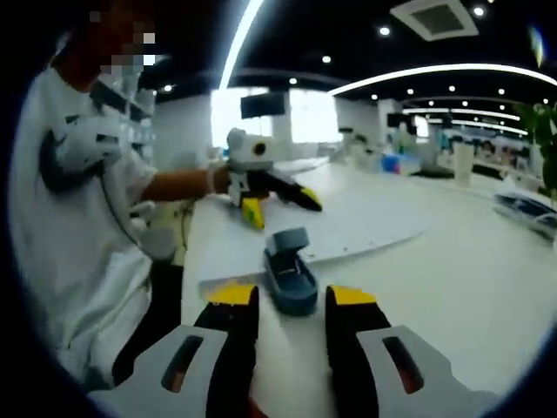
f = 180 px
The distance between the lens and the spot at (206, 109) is 378.8 centimetres.
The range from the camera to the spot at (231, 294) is 8.8 centimetres.
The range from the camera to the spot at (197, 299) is 12.2 centimetres.
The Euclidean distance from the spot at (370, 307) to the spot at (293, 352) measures 5.1 centimetres.
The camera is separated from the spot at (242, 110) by 220.2 centimetres.
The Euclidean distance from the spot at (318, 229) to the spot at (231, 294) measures 16.1 centimetres.
